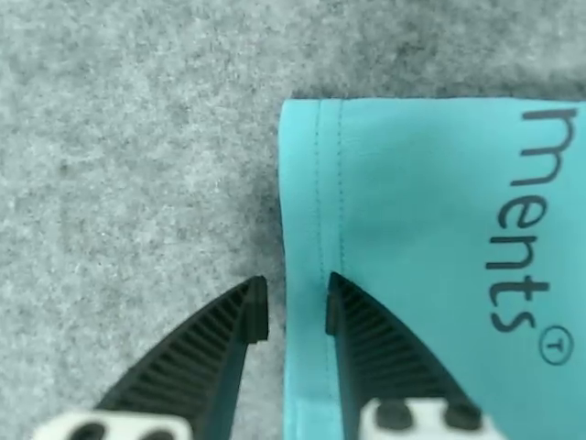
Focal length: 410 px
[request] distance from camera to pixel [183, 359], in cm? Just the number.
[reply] 9.2
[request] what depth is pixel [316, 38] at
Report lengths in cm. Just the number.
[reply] 12.8
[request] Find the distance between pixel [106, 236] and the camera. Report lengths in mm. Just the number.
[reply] 135
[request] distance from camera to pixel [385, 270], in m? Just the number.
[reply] 0.125
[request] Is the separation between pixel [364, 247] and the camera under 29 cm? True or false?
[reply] True.
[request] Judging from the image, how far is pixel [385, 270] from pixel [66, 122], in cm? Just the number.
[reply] 11.1
